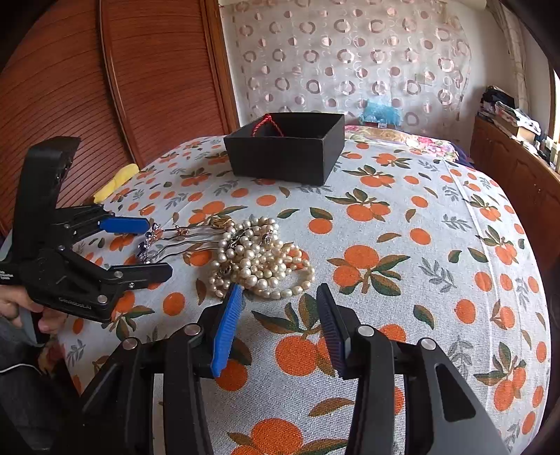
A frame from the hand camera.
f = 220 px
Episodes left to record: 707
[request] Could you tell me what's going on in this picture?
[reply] Two black grippers, one of them held by a person, are at a table with an orange-patterned cloth, where a pile of beaded jewelry lies near an open black box.
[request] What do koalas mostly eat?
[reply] Koalas mostly eat eucalyptus leaves.
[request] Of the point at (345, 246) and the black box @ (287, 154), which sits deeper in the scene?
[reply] The black box @ (287, 154).
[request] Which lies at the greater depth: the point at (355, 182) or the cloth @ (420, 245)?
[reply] The point at (355, 182).
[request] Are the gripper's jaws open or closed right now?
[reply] The gripper is open, with a wide gap between its two jaws.
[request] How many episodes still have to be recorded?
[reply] There are 707 episodes left to record.
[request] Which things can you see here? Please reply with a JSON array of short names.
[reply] ["table with patterned cloth", "pile of beaded jewelry", "black open box", "hand-held black gripper", "robot gripper jaws", "yellow object", "light blue crumpled item", "patterned curtain", "wooden cabinet"]
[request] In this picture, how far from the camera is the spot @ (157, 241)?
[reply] Approx. 8.1 in.
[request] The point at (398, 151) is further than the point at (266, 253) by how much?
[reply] Approx. 5.2 in.
